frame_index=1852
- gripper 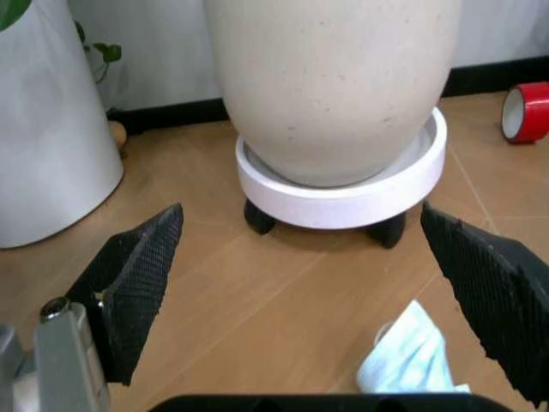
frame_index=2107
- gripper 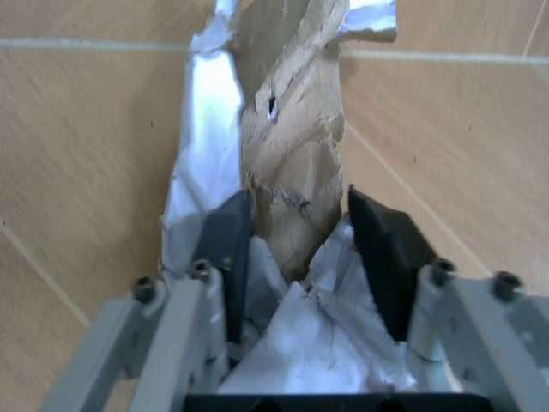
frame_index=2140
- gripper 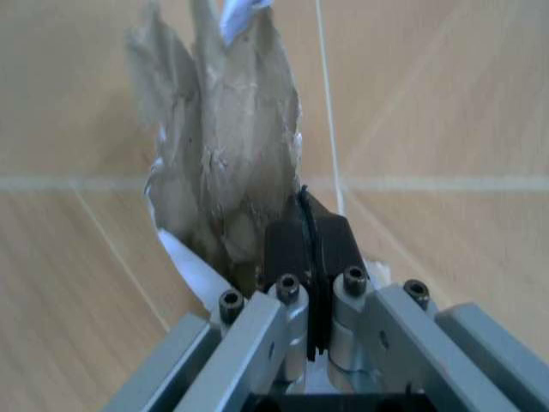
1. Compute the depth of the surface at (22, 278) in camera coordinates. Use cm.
19.6
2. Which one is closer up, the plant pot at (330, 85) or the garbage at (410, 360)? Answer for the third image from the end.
garbage
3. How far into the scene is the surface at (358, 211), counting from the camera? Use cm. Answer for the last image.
22.9
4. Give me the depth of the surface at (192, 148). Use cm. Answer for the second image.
12.9
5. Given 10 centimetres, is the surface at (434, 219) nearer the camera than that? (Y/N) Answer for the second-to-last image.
N
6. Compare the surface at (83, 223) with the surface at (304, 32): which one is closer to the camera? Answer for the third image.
surface at (83, 223)
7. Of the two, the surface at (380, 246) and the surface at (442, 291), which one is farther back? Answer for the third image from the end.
surface at (380, 246)
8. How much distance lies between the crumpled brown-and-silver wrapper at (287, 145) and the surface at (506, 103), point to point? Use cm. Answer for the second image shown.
20.4
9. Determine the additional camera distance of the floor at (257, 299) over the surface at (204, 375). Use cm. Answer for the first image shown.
6.8
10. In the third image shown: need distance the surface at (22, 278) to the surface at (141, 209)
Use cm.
8.7
